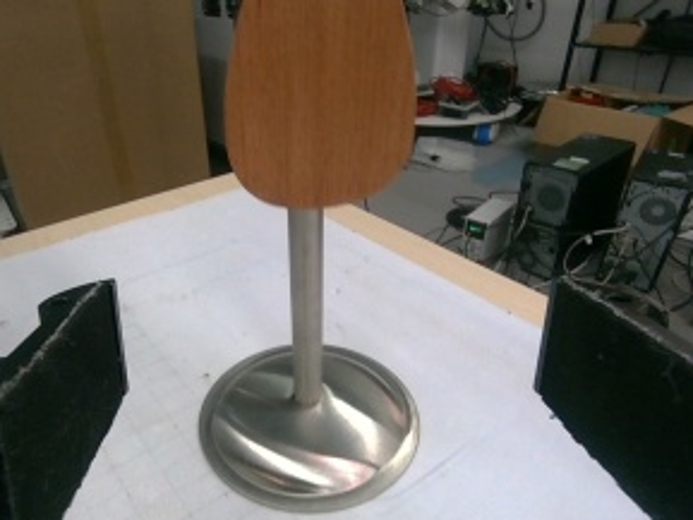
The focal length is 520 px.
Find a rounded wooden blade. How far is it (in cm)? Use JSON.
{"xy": [320, 75], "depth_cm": 19.0}
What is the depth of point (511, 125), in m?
3.071
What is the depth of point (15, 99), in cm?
169.4
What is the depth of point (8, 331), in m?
0.460
